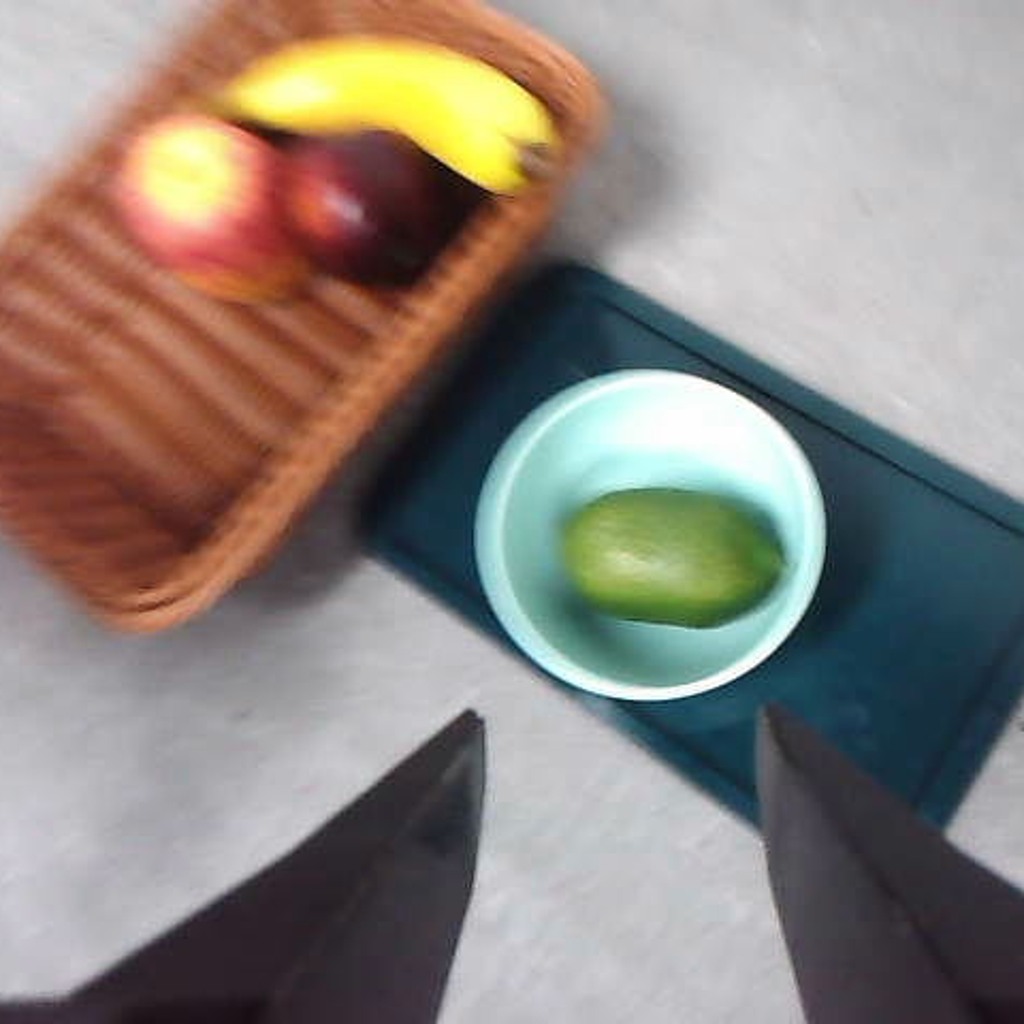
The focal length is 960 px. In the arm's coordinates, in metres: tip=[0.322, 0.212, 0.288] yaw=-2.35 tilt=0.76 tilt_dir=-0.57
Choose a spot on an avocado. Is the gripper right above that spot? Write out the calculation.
Avocado: pixel (668, 555)
Spot straight below the gripper: (745, 835)
Error right in the picture: about -0.019 m
Error up in the picture: about 0.091 m
Picture right, in the arm's axes = (cos(yaw), sin(yaw)) = (cos(-2.35), sin(-2.35)) = (-0.703, -0.711)
Picture up, in the arm's axes = (-sin(yaw), cos(yaw)) = (0.711, -0.703)
Move = error right * picture right + error up * picture up = -0.019 * (-0.703, -0.711) + 0.091 * (0.711, -0.703) = (0.078, -0.050) m
Goal = tip + move = (0.322, 0.212) + (0.078, -0.050) = (0.400, 0.162) m
Length of the move = sqrt(0.078^2 + (-0.050)^2) = 0.093 m
Lined up (within 0.02 m)? 0.093 >= 0.02, so no
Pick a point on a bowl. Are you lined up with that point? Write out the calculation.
Bowl: pixel (634, 427)
Spot straight below the gripper: (745, 835)
Error right in the picture: about -0.032 m
Error up in the picture: about 0.147 m
Picture right, in the arm's axes = (cos(yaw), sin(yaw)) = (cos(-2.35), sin(-2.35)) = (-0.703, -0.711)
Picture up, in the arm's axes = (-sin(yaw), cos(yaw)) = (0.711, -0.703)
Move = error right * picture right + error up * picture up = -0.032 * (-0.703, -0.711) + 0.147 * (0.711, -0.703) = (0.127, -0.081) m
Goal = tip + move = (0.322, 0.212) + (0.127, -0.081) = (0.449, 0.131) m
Length of the move = sqrt(0.127^2 + (-0.081)^2) = 0.151 m
Lined up (within 0.02 m)? 0.151 >= 0.02, so no
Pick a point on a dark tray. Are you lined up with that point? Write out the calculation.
Dark tray: pixel (948, 592)
Spot straight below the gripper: (745, 835)
Error right in the picture: about 0.083 m
Error up in the picture: about 0.089 m
Picture right, in the arm's axes = (cos(yaw), sin(yaw)) = (cos(-2.35), sin(-2.35)) = (-0.703, -0.711)
Picture up, in the arm's axes = (-sin(yaw), cos(yaw)) = (0.711, -0.703)
Move = error right * picture right + error up * picture up = 0.083 * (-0.703, -0.711) + 0.089 * (0.711, -0.703) = (0.005, -0.122) m
Goal = tip + move = (0.322, 0.212) + (0.005, -0.122) = (0.327, 0.090) m
Length of the move = sqrt(0.005^2 + (-0.122)^2) = 0.122 m
Lined up (within 0.02 m)? 0.122 >= 0.02, so no
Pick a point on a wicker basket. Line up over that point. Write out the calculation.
Wicker basket: pixel (146, 427)
Spot straight below the gripper: (745, 835)
Error right in the picture: about -0.261 m
Error up in the picture: about 0.175 m
Picture right, in the arm's axes = (cos(yaw), sin(yaw)) = (cos(-2.35), sin(-2.35)) = (-0.703, -0.711)
Picture up, in the arm's axes = (-sin(yaw), cos(yaw)) = (0.711, -0.703)
Move = error right * picture right + error up * picture up = -0.261 * (-0.703, -0.711) + 0.175 * (0.711, -0.703) = (0.308, 0.063) m
Goal = tip + move = (0.322, 0.212) + (0.308, 0.063) = (0.630, 0.275) m
Length of the move = sqrt(0.308^2 + 0.063^2) = 0.314 m
Lined up before moving (within 0.02 m)? 0.314 >= 0.02, so no
